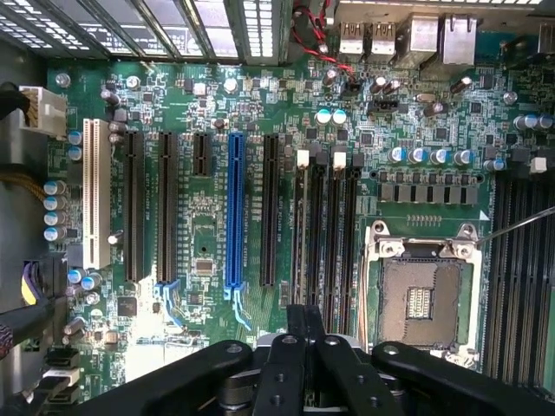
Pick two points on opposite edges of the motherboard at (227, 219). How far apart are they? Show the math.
Actual size ≈ 27.2 cm
Opposite edges: (45, 231), (493, 202)
Apparent size = √((493 - 45)² + (231 - 202)²) = 449 px
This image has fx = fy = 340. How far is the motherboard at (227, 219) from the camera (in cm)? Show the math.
Distance = focal length · actual size / apparent size = 340 · 27.2 / 449 = 20.6 cm
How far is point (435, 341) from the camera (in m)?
0.213
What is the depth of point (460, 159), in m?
0.202
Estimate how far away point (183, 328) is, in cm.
21.3
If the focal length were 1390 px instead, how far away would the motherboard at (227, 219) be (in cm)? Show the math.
Distance = focal length · actual size / apparent size = 1390 · 27.2 / 449 = 84.2 cm
